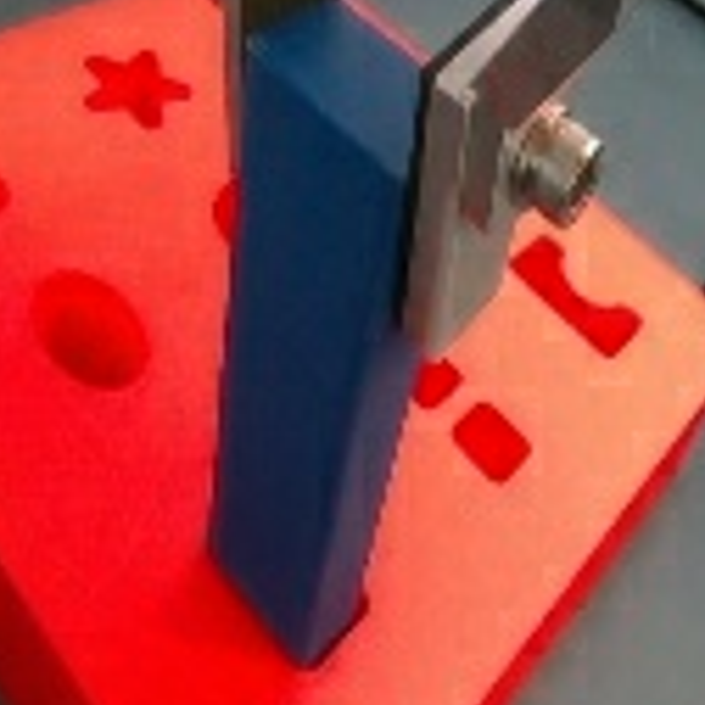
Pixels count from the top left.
### How far is the spot at 500,204 to the slim blue bar located at 304,349?
1.7 inches

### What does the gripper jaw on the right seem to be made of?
It seems to be made of metal.

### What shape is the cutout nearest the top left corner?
It is shaped like a five-pointed star.

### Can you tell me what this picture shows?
A blue bar held by a metal gripper stands upright at a red board that has variously shaped cutouts, with a grey surface behind it.

### Which one is closer up, the spot at 691,187 or the spot at 193,125?
the spot at 193,125

### quick q: the slim blue bar located at 304,349 under 2 inches from the cam? Reply YES or NO.
NO

